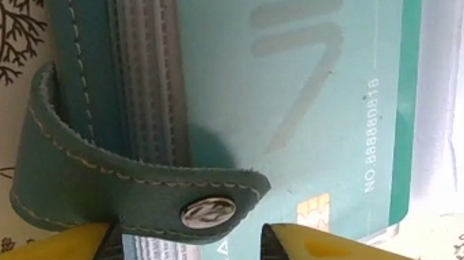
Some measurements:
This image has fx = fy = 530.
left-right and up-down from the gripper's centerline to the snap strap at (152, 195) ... Left 0.7 cm, up 1.4 cm.
